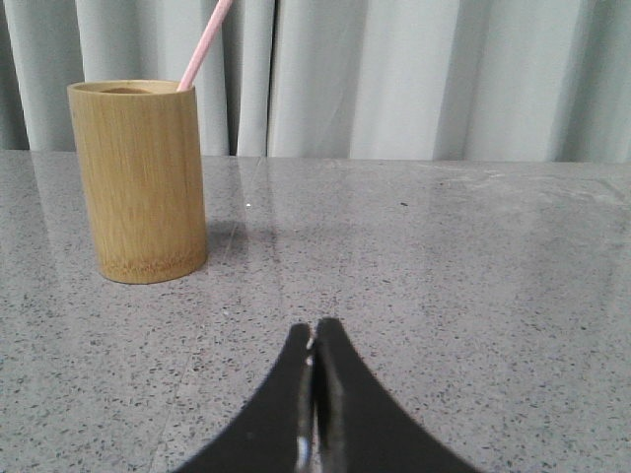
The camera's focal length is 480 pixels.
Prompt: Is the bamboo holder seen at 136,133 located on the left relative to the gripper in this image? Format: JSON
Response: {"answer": true}

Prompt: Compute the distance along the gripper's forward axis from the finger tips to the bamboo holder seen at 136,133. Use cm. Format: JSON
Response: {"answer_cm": 20}

